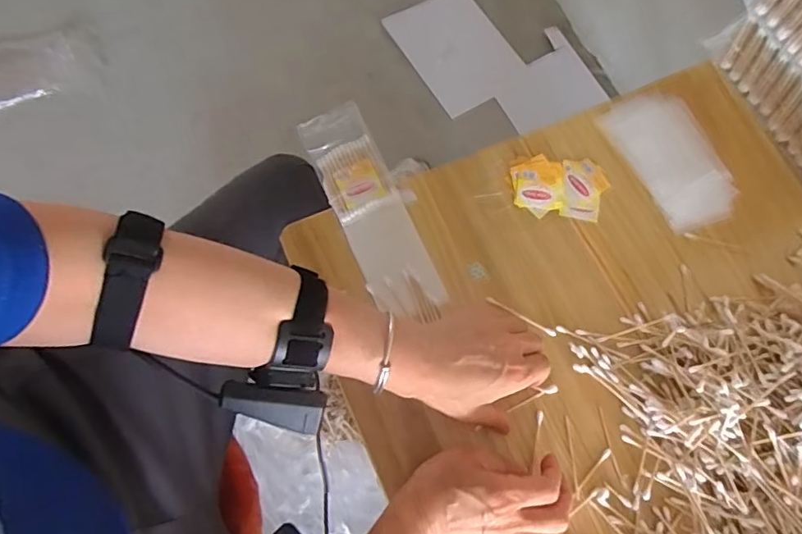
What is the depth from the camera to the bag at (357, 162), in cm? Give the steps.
Opposite edges: (323, 114), (368, 212)
Real span across the view ≈ 10.9 cm
Span in the image = sqrt((368 - 323)^2 + (212 - 114)^2) = 108 px
Focal length ≈ 530 px
Depth = focal length * real span / span in the image = 530 * 10.9 / 108 = 53.5 cm
